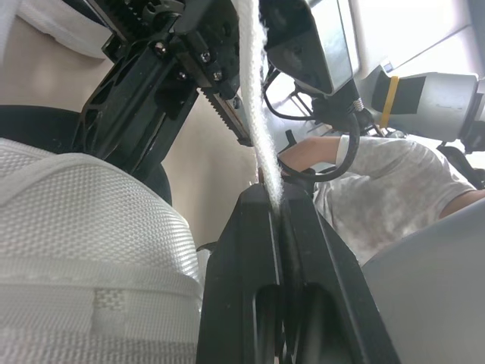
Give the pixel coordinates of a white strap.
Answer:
[254, 114]

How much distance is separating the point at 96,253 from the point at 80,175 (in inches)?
0.97

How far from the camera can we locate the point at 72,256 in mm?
73

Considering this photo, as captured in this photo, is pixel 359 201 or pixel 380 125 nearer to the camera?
pixel 380 125

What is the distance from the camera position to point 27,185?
0.251ft

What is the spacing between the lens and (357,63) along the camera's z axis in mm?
102

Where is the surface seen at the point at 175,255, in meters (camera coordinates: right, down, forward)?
(-0.022, 0.024, 0.098)

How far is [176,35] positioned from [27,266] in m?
0.09

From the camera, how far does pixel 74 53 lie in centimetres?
16.9

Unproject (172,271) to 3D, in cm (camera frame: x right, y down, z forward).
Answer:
(-2.1, 2.7, 8.9)

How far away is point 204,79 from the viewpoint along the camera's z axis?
0.397 ft

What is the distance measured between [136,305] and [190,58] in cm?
8.5

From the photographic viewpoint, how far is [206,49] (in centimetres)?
11.1

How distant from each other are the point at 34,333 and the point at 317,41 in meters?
0.10

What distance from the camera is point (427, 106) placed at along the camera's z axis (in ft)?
0.88

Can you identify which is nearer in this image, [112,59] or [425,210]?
[112,59]

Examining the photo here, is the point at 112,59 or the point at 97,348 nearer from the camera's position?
the point at 97,348

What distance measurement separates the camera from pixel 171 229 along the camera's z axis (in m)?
0.10
